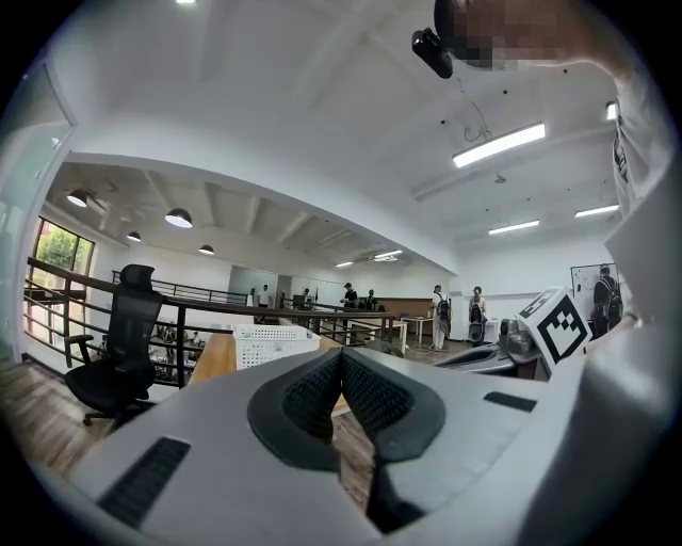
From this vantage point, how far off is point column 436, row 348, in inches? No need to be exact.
approx. 150 in
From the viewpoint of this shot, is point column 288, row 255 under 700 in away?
yep
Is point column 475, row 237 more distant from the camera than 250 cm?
yep
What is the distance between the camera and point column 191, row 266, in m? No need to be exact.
approx. 5.23 m
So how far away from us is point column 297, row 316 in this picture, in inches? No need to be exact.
approx. 63 in
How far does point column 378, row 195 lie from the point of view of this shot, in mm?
approx. 2604 mm
